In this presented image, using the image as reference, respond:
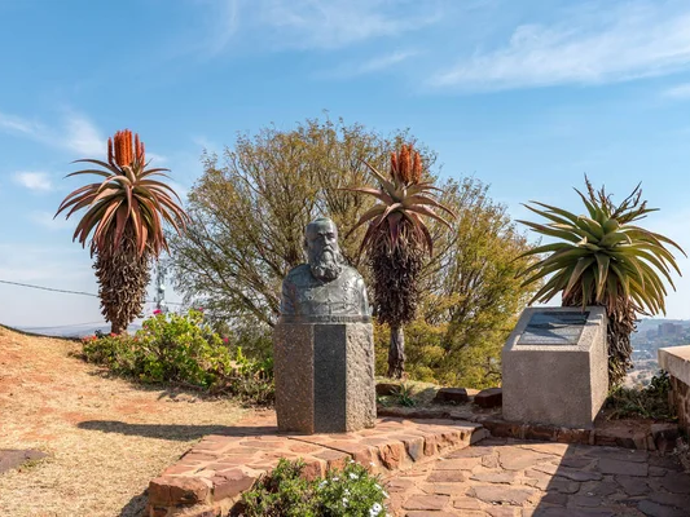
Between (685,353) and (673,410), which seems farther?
(673,410)

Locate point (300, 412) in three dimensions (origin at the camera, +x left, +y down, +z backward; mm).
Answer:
(432, 1521, -5935)

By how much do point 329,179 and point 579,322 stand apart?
9.63 meters

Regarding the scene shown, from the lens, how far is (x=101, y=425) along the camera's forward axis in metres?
6.88

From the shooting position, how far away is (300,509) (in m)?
4.04

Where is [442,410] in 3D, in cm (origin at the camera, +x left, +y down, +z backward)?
(-123, 193, -763)

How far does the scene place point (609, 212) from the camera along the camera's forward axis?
808 centimetres

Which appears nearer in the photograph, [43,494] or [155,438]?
[43,494]

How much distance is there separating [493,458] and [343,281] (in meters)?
2.28

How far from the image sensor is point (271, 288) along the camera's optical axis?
1626 centimetres

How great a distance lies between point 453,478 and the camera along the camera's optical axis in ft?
17.3

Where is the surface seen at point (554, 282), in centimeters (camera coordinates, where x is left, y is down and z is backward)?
(-280, 32, -802)

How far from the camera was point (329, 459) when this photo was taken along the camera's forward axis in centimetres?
488

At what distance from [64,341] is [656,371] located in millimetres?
10031

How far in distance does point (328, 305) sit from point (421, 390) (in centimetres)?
339

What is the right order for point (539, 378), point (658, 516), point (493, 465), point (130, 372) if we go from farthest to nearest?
point (130, 372)
point (539, 378)
point (493, 465)
point (658, 516)

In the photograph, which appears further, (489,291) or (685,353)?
(489,291)

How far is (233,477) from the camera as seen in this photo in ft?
14.5

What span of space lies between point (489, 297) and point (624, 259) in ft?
26.8

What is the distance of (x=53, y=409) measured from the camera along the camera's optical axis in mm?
7516

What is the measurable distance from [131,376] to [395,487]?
5.86m

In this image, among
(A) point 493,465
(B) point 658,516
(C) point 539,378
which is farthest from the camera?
(C) point 539,378

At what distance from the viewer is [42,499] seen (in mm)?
4696
